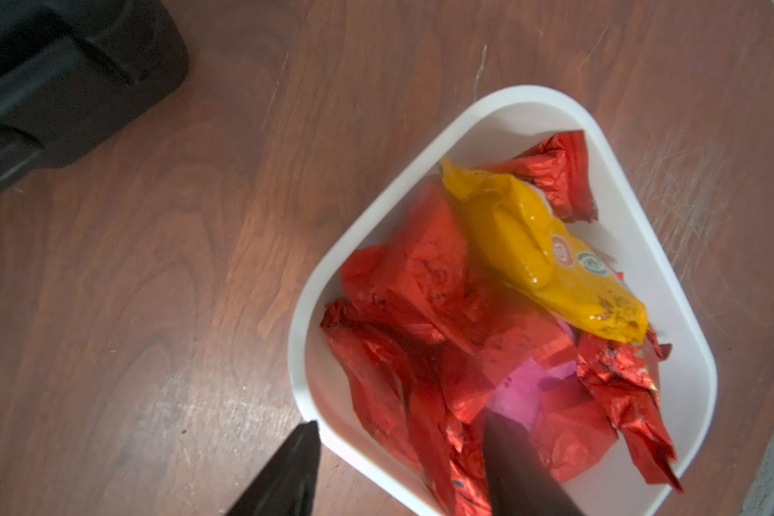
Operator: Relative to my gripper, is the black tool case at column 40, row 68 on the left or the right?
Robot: left
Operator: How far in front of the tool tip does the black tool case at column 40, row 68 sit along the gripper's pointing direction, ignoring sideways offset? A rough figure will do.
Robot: 4 centimeters
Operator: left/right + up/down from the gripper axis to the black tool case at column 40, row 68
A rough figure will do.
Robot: left: 10 centimeters, up: 9 centimeters
